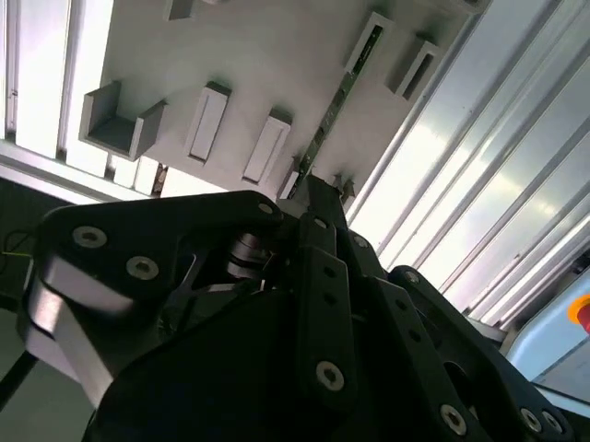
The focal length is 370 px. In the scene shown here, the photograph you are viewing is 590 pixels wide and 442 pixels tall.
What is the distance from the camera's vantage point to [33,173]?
30.6 cm

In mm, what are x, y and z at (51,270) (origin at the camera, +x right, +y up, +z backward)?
(-46, -10, -69)

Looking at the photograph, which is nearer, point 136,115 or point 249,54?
point 249,54

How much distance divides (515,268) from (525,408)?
11.62 inches

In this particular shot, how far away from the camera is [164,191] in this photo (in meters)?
0.309

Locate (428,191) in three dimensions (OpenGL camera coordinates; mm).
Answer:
(110, 22, -299)

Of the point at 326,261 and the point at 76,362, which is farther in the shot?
the point at 326,261

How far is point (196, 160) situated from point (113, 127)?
0.061 meters

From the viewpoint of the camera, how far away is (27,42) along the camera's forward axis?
0.251m

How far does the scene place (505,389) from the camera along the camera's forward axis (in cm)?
8.6

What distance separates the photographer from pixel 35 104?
0.897 ft

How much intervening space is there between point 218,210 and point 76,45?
0.751ft

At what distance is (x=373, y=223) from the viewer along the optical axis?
317mm

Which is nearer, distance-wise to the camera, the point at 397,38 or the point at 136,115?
the point at 397,38

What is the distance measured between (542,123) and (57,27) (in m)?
0.349

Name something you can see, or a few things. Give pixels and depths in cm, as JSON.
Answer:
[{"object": "ram", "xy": [345, 95], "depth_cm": 24.0}]

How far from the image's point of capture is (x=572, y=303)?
31.1cm

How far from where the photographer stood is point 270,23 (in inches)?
9.16
